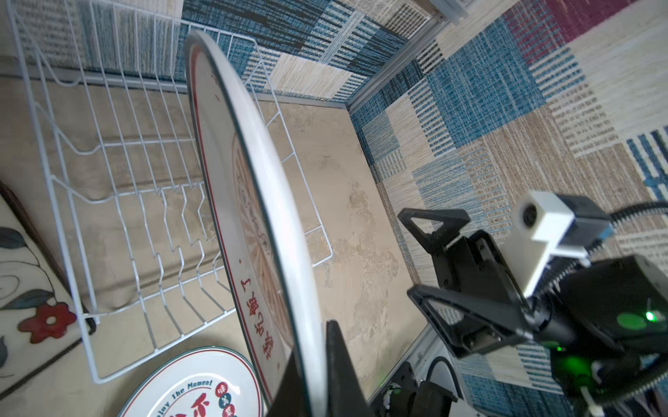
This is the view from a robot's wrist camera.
is pixel (379, 368) further away than 40 cm from cam
Answer: Yes.
Tell me how far into the scene pixel (212, 23) sits, measured from the camera. Give it in cm. Digits only.
Answer: 41.8
distance camera pixel (108, 286)
Give it in cm. Digits only.
Answer: 32.5
Pixel (480, 188) vs pixel (85, 131): how much deeper into the scene is the first? Give it in cm. Digits only.
Answer: 24.6
Estimate how far from the lens pixel (253, 163) is. Give it in cm. Digits only.
Answer: 6.1
is pixel (139, 98) closer than 60 cm to the camera
Answer: Yes.
